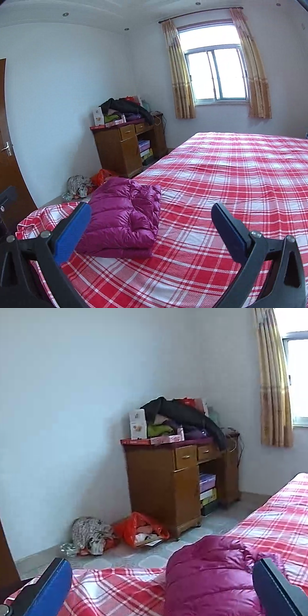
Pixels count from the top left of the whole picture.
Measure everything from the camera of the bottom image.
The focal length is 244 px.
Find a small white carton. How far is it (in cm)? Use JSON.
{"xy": [138, 425], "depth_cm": 207.0}
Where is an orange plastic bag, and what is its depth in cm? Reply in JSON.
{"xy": [141, 531], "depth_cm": 196.5}
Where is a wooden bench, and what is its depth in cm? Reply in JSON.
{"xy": [171, 478], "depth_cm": 191.0}
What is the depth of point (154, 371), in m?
2.314
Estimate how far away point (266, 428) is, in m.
2.268
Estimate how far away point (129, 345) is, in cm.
206.1
